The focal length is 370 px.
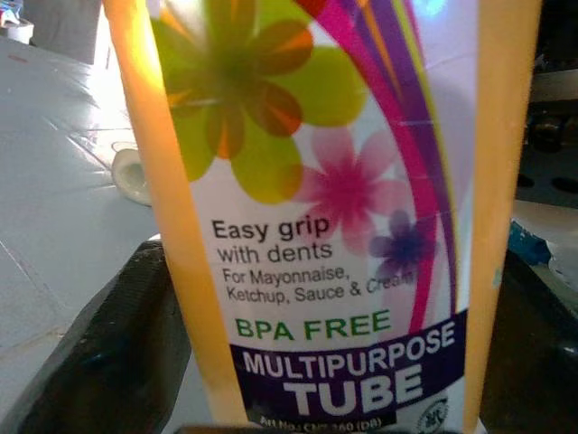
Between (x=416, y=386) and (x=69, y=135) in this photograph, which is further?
(x=69, y=135)

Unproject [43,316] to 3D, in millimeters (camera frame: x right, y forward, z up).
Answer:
(-127, 187, -51)

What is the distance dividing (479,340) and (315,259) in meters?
0.032

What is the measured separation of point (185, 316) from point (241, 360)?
0.042 feet

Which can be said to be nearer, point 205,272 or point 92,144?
point 205,272

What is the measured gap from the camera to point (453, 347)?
2.33 inches

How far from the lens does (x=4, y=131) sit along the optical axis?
1.125 feet

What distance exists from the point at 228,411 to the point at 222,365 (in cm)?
1.0

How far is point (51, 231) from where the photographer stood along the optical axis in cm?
24.4

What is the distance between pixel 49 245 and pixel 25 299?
0.161 feet

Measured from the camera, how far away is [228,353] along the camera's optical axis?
61 mm

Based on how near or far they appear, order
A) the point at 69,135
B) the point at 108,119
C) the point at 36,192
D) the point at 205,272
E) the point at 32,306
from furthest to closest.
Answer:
the point at 108,119 → the point at 69,135 → the point at 36,192 → the point at 32,306 → the point at 205,272

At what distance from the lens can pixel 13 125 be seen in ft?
1.185

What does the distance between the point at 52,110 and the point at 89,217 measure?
0.791ft

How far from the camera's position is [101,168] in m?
0.345

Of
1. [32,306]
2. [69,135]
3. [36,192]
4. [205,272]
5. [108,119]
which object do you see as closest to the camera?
[205,272]

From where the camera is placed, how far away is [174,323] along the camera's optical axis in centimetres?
6.8

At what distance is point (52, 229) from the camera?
247 millimetres

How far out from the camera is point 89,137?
0.400m

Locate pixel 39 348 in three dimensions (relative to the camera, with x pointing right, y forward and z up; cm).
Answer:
(-11.8, 17.1, -6.2)

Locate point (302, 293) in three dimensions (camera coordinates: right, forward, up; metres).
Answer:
(0.002, 0.056, -0.012)

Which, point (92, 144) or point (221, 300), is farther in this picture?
point (92, 144)

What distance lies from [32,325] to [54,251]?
0.061m
